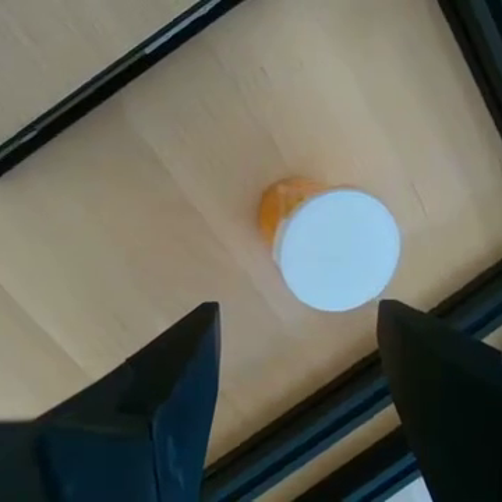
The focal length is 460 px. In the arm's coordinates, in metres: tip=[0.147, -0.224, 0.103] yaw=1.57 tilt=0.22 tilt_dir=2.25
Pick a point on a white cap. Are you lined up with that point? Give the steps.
White cap: pixel (336, 250)
Going straight down, the gripper lands at: (239, 235)
Offset right in the image ≈ 0.024 m
Offset up in the image ≈ 0.007 m (measured parallel to the ground, though from here the point appears below the landing spot)
Image right, in the arm's axes = (cos(yaw), sin(yaw)) = (cos(1.57), sin(1.57)) = (0.001, 1.000)
Image up, in the arm's axes = (-sin(yaw), cos(yaw)) = (-1.000, 0.001)
Move = offset right × image right + offset up × image up = 0.024 × (0.001, 1.000) + 0.007 × (-1.000, 0.001) = (-0.007, 0.024) m
Target = tip + move = (0.147, -0.224) + (-0.007, 0.024) = (0.140, -0.200) m
Length of the move = √((-0.007)² + 0.024²) = 0.025 m
Lined up (within 0.02 m)? 0.025 ≥ 0.02, so no
